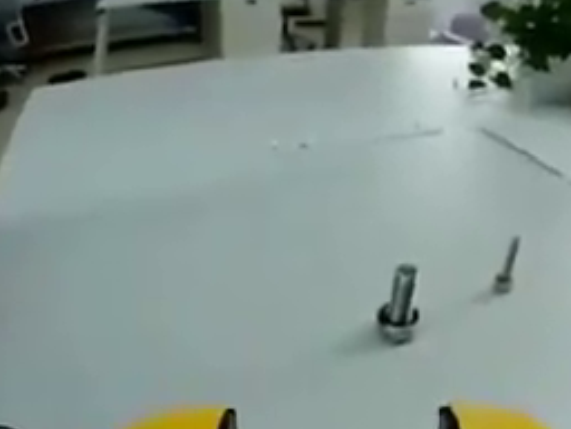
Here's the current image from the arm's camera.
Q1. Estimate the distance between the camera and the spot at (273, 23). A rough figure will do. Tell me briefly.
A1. Maybe 301 centimetres.

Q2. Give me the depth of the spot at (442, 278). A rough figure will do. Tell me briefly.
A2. About 45 centimetres.

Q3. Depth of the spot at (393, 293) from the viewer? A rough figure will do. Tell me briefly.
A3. Estimated at 37 centimetres.

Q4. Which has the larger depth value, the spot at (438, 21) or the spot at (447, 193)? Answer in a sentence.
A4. The spot at (438, 21) is more distant.

